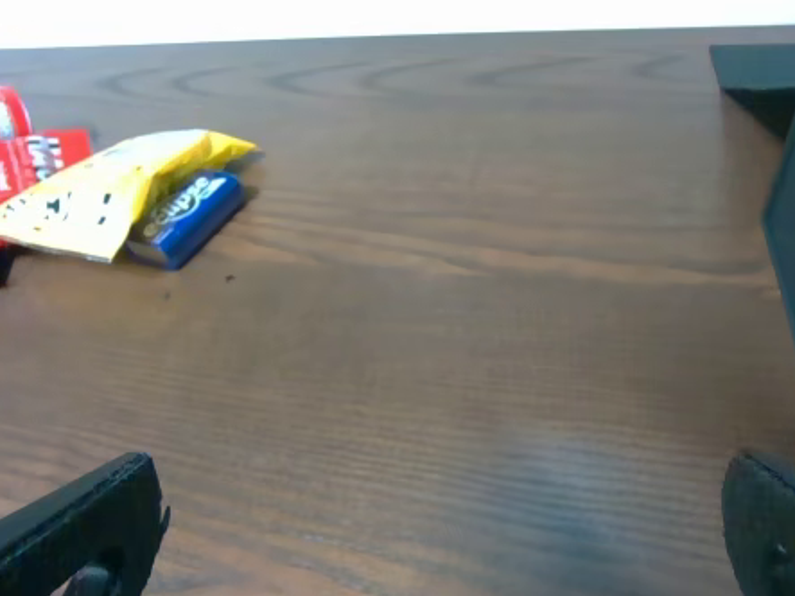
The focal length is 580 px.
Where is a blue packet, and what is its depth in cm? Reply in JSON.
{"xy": [187, 216], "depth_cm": 36.7}
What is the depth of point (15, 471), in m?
0.270
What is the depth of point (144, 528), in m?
0.091
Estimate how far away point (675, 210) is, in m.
0.352
